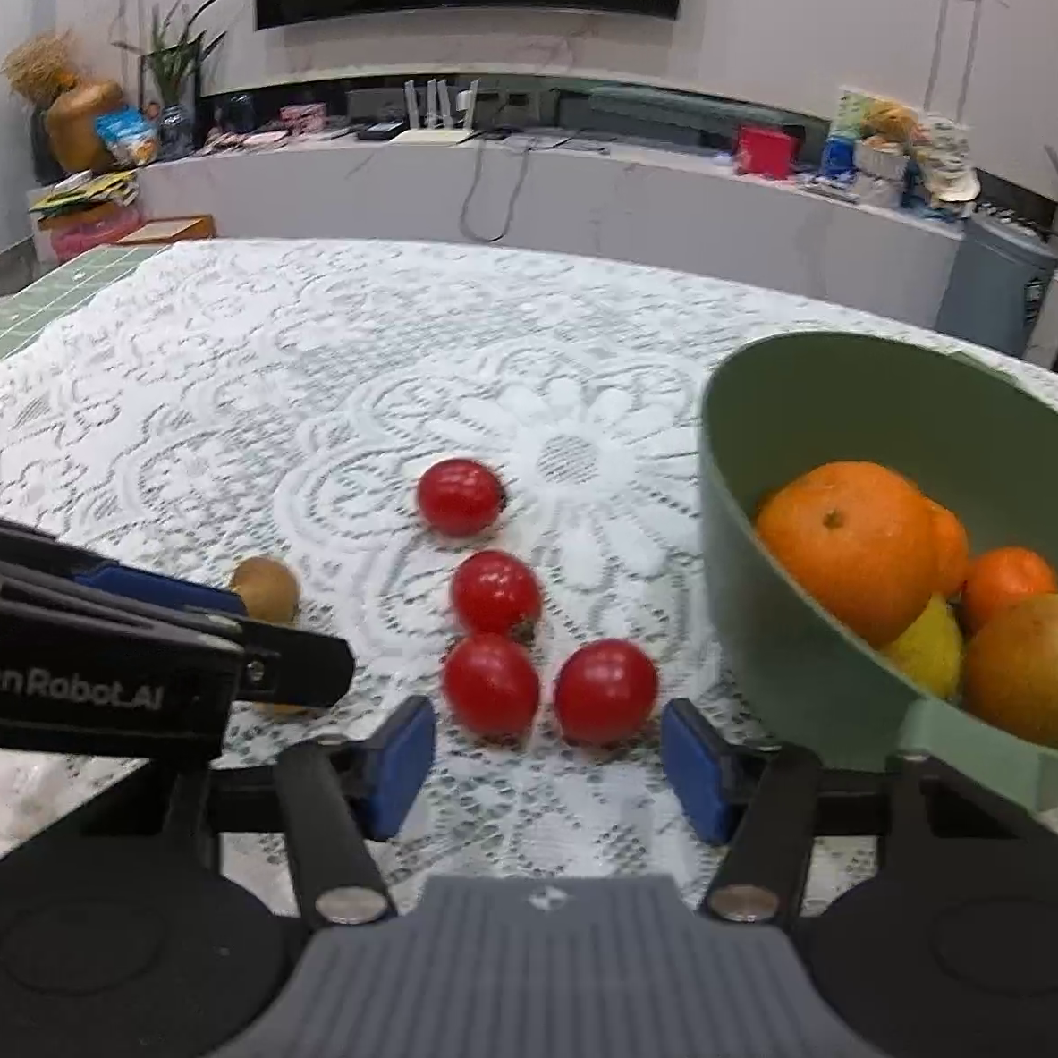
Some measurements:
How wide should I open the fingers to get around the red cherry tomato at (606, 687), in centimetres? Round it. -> 3 centimetres.
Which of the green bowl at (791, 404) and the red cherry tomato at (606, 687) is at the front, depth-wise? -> The red cherry tomato.
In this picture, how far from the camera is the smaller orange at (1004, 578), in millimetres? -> 213 millimetres.
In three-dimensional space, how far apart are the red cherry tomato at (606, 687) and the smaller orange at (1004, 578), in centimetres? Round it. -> 16 centimetres.
